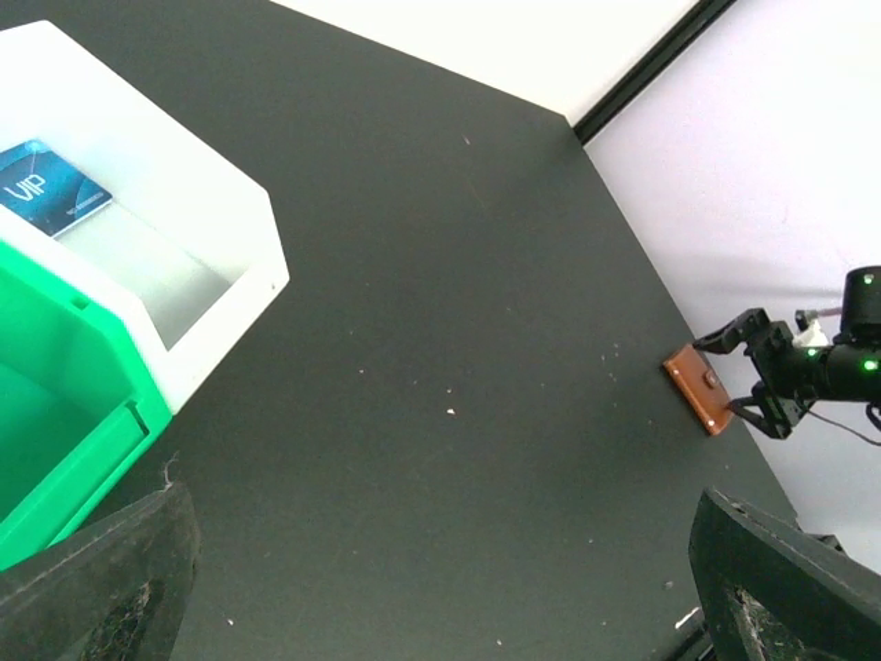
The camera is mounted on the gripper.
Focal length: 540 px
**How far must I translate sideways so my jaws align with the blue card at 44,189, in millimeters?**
230 mm to the left

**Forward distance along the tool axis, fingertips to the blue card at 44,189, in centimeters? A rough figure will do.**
~24 cm

